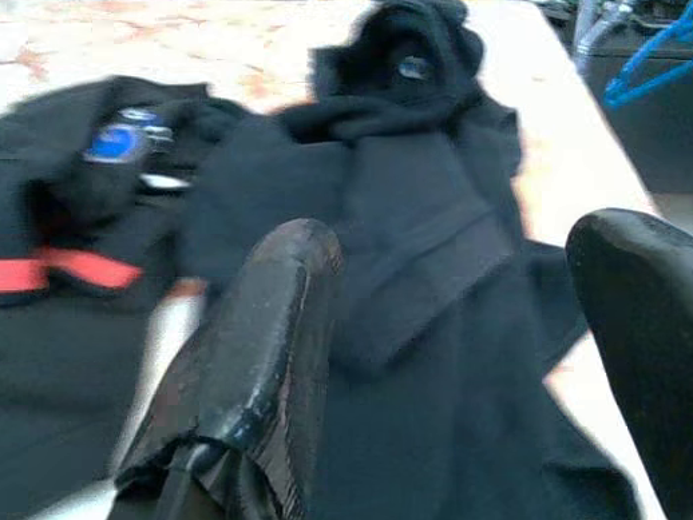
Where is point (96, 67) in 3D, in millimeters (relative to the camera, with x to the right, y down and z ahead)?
(-257, -199, 566)

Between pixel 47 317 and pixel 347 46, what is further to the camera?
pixel 347 46

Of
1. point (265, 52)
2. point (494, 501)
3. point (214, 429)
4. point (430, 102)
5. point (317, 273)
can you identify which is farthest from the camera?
point (265, 52)

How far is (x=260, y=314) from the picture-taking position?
0.07 m

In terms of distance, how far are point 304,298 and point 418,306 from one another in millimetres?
145

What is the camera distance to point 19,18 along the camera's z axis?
762 mm

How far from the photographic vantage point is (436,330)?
0.691 feet

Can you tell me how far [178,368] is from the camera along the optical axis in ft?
0.21

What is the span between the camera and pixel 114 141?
0.31 m

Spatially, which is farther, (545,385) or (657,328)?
(545,385)

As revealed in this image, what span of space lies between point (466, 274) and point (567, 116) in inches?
10.68

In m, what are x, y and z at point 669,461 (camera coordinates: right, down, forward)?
(0.042, 0.026, 0.068)

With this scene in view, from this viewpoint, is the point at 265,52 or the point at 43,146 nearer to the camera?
the point at 43,146

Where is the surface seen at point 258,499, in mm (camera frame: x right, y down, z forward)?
(-10, 26, 60)

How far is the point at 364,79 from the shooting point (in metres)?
0.35

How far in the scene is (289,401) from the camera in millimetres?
62

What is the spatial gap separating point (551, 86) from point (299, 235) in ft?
1.56

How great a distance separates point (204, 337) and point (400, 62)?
0.30 metres

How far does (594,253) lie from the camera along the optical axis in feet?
0.29

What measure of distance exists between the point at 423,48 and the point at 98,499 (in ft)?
0.90

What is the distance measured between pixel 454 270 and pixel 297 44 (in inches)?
18.53

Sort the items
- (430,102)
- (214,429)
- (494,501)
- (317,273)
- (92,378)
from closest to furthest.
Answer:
(214,429) < (317,273) < (494,501) < (92,378) < (430,102)

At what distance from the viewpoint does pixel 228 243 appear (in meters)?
0.27
